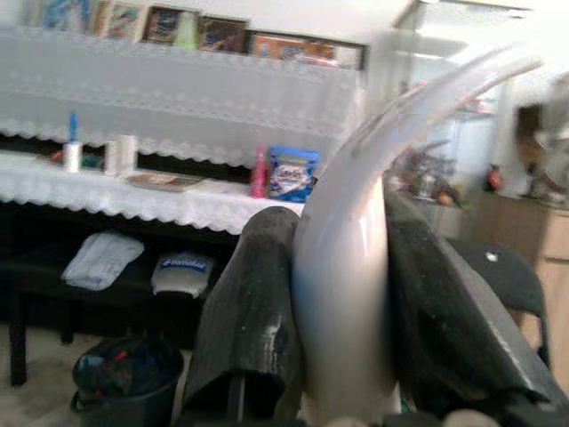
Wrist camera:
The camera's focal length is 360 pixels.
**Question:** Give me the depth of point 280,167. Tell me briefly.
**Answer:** Roughly 1.115 meters from the viewpoint.

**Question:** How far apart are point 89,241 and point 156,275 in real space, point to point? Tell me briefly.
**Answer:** ~0.239 meters

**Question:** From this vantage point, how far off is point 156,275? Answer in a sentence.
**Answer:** The depth is 1.088 meters.

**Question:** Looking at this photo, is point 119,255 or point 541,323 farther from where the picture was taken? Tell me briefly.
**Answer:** Point 119,255, I'd say.

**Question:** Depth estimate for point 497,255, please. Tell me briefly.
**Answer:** Depth: 0.986 meters.

